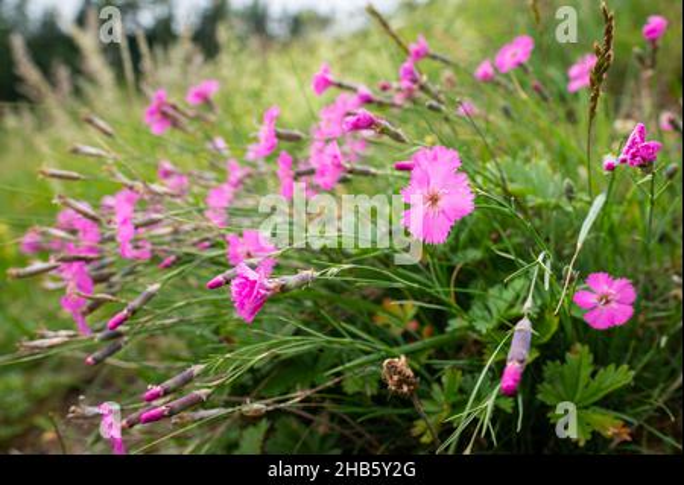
**Question:** 6.1 centimetres of clearance, enough for the pink flower located at (437, 195)? True or false?
**Answer:** true

**Question:** I'm curious how wide the green leaf located at (584, 391) is.
**Answer:** 2.8 centimetres

**Question:** Judging from the image, how far is the green leaf located at (584, 391) from the pink flower located at (437, 195)?
**Answer:** 8.2 centimetres

